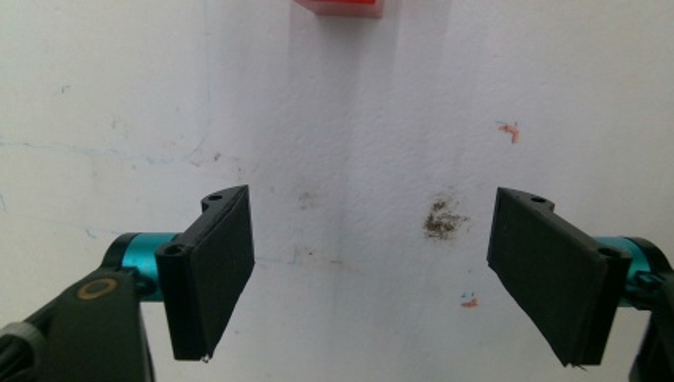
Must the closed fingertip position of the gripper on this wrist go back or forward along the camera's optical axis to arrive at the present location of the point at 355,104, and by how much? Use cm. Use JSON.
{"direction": "forward", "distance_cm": 5.6}

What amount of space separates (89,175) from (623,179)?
0.29 metres

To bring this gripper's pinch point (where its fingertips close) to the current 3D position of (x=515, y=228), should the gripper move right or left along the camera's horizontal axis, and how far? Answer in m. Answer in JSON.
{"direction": "right", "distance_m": 0.038}

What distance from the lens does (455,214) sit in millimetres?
179

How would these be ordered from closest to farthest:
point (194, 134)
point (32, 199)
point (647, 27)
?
point (647, 27) < point (194, 134) < point (32, 199)

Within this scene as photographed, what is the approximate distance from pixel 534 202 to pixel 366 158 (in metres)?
0.10

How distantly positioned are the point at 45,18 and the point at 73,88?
0.04 meters

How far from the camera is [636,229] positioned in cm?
16.7

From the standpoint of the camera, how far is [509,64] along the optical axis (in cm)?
15.3

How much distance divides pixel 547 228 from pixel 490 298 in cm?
12.8

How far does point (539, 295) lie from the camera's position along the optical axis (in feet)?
0.27

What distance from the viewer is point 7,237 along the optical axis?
235 mm

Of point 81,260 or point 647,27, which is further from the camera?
point 81,260

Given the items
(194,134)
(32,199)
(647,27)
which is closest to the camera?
(647,27)

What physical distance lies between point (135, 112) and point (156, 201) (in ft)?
0.17

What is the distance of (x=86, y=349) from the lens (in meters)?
0.05

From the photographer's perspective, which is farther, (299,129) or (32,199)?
(32,199)

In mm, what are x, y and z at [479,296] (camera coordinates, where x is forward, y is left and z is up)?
(192, -79, -59)

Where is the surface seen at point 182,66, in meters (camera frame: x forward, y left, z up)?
(0.178, 0.081, 0.065)

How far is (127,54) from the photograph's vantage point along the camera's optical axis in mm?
181

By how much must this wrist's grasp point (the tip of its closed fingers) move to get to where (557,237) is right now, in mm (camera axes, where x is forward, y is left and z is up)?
(-37, -39, -3)

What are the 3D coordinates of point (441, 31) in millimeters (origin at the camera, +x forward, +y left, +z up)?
(154, -46, 72)

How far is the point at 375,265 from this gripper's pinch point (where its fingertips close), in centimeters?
9.0

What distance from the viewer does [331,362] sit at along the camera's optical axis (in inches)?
8.79

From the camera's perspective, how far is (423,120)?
0.547ft

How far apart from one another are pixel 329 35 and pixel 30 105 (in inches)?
7.15
